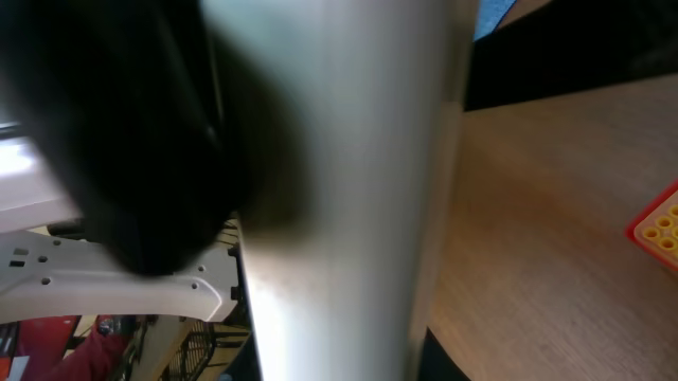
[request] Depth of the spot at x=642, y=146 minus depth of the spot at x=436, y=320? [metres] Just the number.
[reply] -0.092
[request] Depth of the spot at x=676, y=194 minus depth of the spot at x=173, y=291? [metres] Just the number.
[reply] -0.112
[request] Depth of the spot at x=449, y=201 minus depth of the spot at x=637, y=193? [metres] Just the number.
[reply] 0.123
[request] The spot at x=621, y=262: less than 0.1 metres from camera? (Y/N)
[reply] N.
